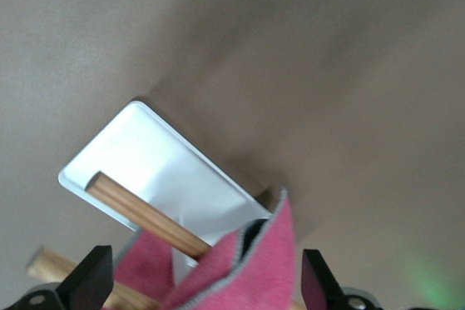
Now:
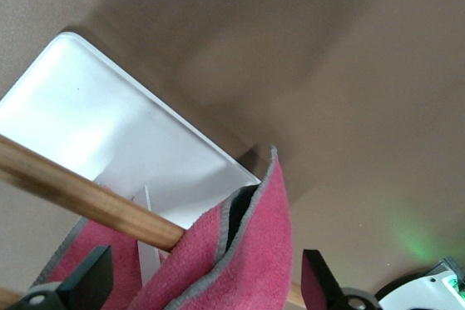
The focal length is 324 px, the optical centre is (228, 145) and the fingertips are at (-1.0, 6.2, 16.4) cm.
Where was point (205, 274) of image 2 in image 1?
[223, 277]
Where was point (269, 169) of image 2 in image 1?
[278, 206]
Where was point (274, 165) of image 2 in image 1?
[283, 203]
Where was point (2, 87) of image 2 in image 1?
[87, 137]
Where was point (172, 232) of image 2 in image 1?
[201, 246]
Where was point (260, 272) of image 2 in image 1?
[266, 285]
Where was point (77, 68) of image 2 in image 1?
[140, 125]
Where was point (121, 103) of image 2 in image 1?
[168, 151]
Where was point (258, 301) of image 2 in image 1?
[263, 308]
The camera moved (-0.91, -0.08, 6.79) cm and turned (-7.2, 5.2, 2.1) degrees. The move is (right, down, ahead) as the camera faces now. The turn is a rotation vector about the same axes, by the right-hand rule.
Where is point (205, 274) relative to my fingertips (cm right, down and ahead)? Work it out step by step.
Same point in image 1: (223, 277)
Lens distortion: small
Without the rotation = (223, 277) rotated by (7.2, -5.2, -2.1) degrees = (198, 233)
Disparity in y = 233 - 274 = -41 px
Pixels from centre = 233 - 145 = 88 px
Depth = (focal length * move down - pixels from centre * move ahead) / disparity = (324 * (-0.08) - 88 * 6.79) / (-41) = (-25.92 - 597.52) / (-41) = -623.44 / (-41) = 15.2 cm
Right of the camera = (x - centre x) * depth / focal length = (205 - 228) * 15.2 / 324 = -1.1 cm
Down from the camera = (y - centre y) * depth / focal length = (274 - 145) * 15.2 / 324 = 6.1 cm
Offset = (right, down, depth) - fingertips = (-1.1, 6.1, 15.2) - (-1.0, 6.2, 16.4) = (-0.1, -0.1, -1.2) cm
Between the fingers? yes
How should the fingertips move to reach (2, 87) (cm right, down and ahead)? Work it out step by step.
Same point in image 1: (87, 137)
Lens distortion: small
Without the rotation = (87, 137) rotated by (7.2, -5.2, -2.1) degrees = (48, 101)
Disparity in x = 48 - 2 = 46 px
Pixels from centre = 48 - 228 = -180 px
Depth = (focal length * move right - pixels from centre * move ahead) / disparity = (324 * (-0.91) - (-180) * 6.79) / 46 = (-294.84 - (-1222.2)) / 46 = 927.36 / 46 = 20.2 cm
Right of the camera ~ -14.3 cm
Down from the camera ~ -3.6 cm
Offset = (right, down, depth) - fingertips = (-14.3, -3.6, 20.2) - (-1.0, 6.2, 16.4) = (-13.3, -9.8, 3.8) cm
Between the fingers? no
